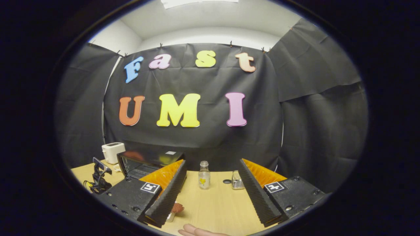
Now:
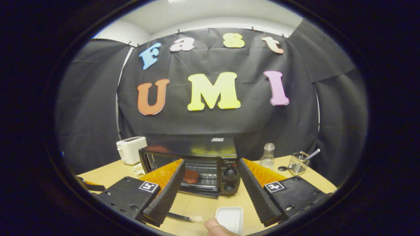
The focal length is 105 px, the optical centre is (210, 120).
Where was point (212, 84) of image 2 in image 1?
[178, 104]
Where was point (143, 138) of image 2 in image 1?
[122, 144]
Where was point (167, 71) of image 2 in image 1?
[144, 88]
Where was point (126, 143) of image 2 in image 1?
[109, 147]
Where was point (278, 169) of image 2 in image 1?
[223, 182]
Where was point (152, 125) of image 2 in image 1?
[129, 134]
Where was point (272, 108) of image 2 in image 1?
[228, 128]
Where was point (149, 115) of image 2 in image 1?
[127, 126]
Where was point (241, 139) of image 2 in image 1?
[197, 153]
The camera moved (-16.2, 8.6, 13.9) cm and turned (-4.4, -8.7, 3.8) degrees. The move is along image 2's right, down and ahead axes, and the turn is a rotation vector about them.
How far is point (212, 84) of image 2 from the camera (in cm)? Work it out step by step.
In image 1: (178, 104)
Lens distortion: too large to triangulate
Estimated depth ≈ 69.5 cm
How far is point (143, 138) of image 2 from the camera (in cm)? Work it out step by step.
In image 1: (122, 144)
Lens distortion: too large to triangulate
Estimated depth ≈ 64.2 cm
